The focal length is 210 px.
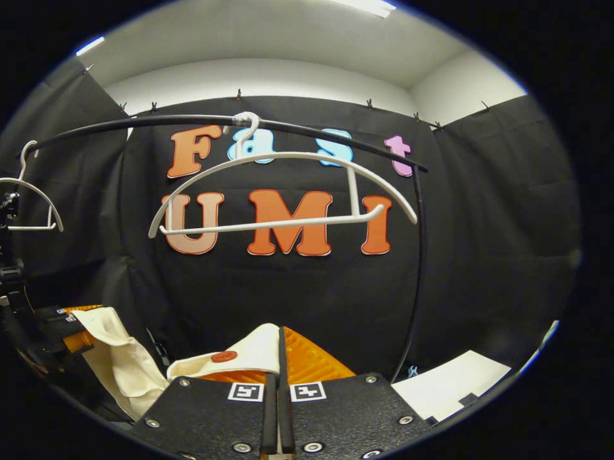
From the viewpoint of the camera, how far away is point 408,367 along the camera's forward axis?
90.3 cm

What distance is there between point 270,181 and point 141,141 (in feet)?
2.408

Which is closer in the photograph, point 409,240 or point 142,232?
point 142,232

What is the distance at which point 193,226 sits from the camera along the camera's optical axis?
2.624ft

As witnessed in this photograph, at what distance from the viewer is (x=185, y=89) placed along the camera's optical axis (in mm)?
966

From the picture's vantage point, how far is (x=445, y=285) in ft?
3.504

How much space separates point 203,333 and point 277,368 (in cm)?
93.2

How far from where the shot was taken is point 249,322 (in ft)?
2.542

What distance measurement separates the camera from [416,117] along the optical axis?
1.177 meters

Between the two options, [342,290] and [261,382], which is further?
[342,290]

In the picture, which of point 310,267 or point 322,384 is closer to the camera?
point 322,384

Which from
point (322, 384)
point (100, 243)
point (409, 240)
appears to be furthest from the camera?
point (409, 240)

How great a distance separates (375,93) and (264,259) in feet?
5.515

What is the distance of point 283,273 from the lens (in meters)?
0.812

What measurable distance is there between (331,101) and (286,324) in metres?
1.434

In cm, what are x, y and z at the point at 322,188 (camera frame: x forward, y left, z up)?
(95.0, -7.5, 22.0)

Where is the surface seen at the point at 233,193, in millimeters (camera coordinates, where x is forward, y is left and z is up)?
(849, 322, 188)

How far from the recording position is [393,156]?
0.415 metres

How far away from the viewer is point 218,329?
75.7 centimetres

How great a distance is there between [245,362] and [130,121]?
15.23 inches

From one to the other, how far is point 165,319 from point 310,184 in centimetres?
103.7

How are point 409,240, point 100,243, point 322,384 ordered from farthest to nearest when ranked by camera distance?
point 409,240 → point 100,243 → point 322,384

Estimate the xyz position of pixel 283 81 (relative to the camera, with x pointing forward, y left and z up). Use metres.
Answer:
(1.134, 0.108, 1.256)
